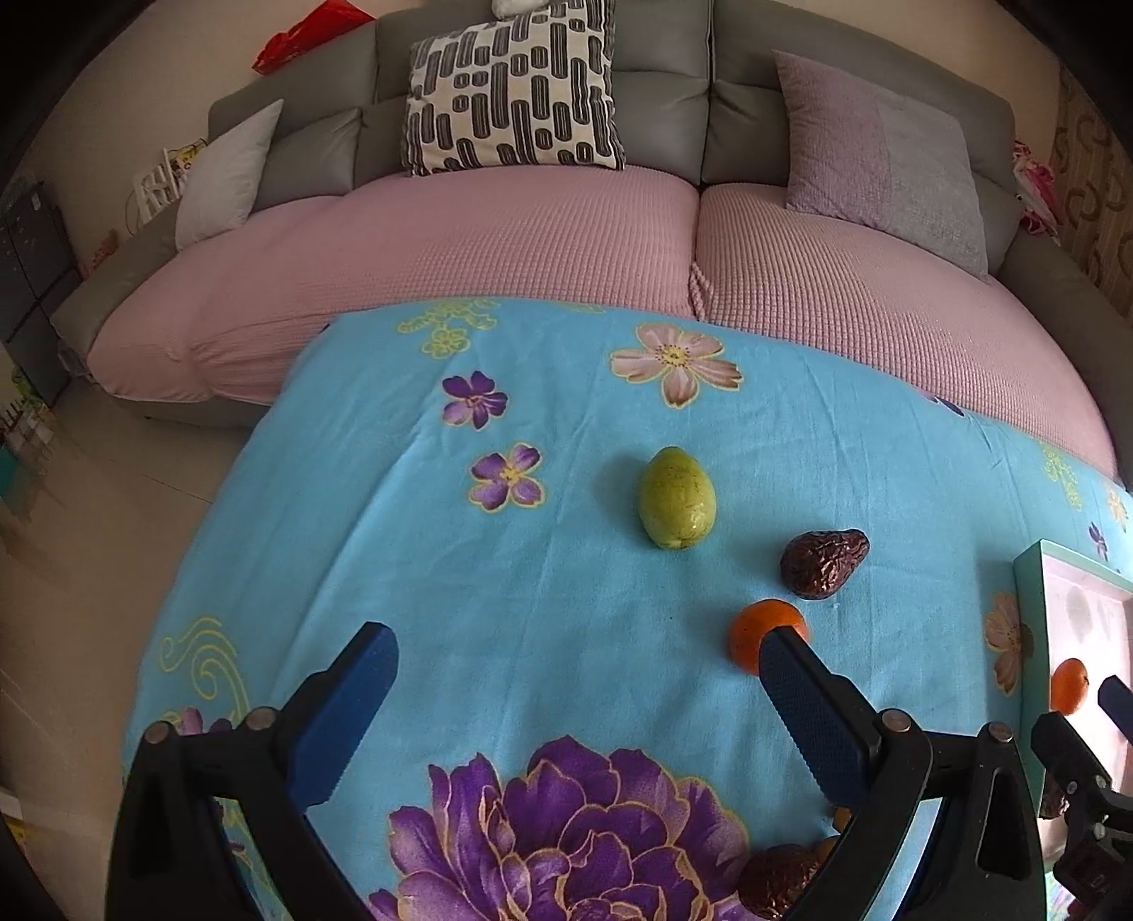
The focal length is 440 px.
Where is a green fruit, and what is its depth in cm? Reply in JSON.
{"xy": [674, 494], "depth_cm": 19.8}
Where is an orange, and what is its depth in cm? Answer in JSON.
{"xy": [765, 615], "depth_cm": 17.2}
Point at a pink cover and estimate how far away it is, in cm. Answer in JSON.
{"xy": [855, 292], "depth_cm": 35.2}
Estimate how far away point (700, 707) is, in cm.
17.0
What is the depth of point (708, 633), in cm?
18.8
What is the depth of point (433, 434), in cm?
24.6
